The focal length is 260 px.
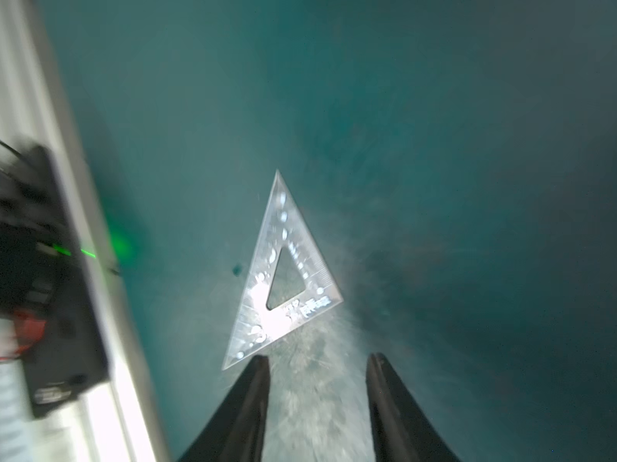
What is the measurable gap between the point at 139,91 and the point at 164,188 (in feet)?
0.283

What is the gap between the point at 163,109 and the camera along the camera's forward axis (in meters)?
0.209

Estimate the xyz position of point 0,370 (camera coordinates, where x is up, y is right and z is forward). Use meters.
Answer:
(-0.101, -0.240, 0.204)

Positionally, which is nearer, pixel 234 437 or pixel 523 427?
pixel 234 437

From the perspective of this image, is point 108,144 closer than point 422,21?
No

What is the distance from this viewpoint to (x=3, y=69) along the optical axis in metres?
0.257

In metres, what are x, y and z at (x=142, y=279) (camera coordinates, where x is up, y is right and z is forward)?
(-0.034, -0.125, 0.196)

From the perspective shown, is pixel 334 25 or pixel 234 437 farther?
pixel 334 25

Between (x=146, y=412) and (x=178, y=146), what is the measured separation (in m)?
0.182

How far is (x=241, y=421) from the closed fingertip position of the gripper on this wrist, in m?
0.029

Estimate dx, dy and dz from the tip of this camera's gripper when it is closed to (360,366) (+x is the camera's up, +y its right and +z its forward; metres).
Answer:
(-0.026, 0.030, 0.059)

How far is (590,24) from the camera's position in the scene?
5.90 inches

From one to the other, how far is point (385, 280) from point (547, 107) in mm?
134

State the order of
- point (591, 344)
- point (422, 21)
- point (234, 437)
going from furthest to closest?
point (422, 21) > point (591, 344) > point (234, 437)

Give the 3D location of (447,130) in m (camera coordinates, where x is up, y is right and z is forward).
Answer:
(0.058, 0.086, 0.160)

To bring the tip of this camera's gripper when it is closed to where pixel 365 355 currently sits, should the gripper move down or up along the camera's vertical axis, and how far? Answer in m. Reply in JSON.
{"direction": "down", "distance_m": 0.020}

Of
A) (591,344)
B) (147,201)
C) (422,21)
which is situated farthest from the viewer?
(147,201)

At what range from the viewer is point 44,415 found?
0.619 ft

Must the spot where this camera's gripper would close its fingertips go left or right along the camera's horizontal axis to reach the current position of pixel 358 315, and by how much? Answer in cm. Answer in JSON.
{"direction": "right", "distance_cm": 2.9}

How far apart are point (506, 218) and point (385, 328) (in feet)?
0.299

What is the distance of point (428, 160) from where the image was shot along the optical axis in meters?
0.160

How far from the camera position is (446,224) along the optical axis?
15.4 cm

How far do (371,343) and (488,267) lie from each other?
78 mm

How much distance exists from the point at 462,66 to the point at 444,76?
1.2 cm

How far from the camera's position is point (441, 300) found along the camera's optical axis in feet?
0.493

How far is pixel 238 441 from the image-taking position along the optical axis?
0.074m

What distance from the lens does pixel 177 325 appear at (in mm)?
185
